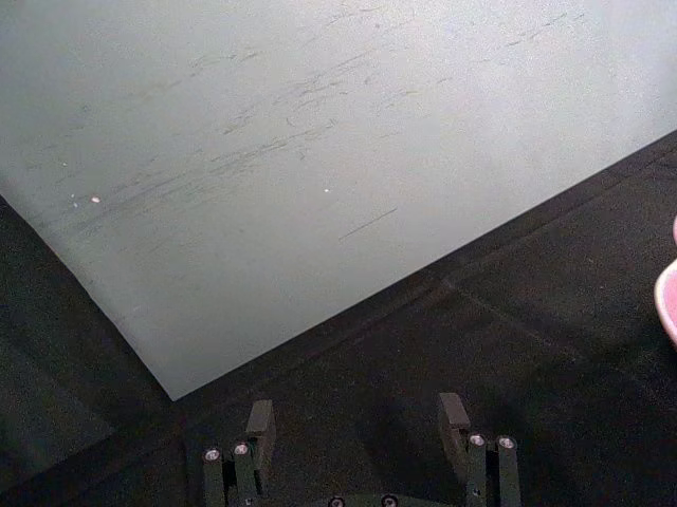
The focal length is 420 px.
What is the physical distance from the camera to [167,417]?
38.1cm

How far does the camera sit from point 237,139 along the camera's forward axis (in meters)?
0.629

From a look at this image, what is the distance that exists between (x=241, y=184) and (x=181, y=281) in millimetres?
181

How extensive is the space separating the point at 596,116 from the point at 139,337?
0.968 m

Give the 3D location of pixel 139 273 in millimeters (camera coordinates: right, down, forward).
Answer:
(-306, 40, 632)

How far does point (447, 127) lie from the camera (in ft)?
2.443

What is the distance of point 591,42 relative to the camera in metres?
0.801

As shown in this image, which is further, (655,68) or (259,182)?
(655,68)

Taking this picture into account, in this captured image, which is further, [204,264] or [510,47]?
[510,47]

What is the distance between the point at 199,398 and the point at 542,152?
2.542 ft

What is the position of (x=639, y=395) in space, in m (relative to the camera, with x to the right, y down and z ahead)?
(0.186, 0.092, 0.257)

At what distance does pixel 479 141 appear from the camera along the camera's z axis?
2.547 ft

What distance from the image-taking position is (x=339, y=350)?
37.7 centimetres

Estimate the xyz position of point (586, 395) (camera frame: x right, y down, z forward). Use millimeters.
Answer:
(159, 96, 266)

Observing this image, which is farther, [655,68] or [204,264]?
[655,68]

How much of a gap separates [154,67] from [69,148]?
16.0 centimetres

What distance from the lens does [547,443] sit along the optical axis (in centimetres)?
24.9

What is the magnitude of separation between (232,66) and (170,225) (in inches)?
9.92

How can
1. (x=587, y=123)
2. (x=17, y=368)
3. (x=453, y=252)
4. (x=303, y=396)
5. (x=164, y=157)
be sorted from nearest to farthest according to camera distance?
(x=303, y=396)
(x=453, y=252)
(x=17, y=368)
(x=164, y=157)
(x=587, y=123)

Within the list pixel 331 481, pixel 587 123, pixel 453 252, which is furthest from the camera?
pixel 587 123

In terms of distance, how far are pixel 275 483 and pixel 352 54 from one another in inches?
23.52

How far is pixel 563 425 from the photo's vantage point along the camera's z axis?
0.255m

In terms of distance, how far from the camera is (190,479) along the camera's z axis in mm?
308
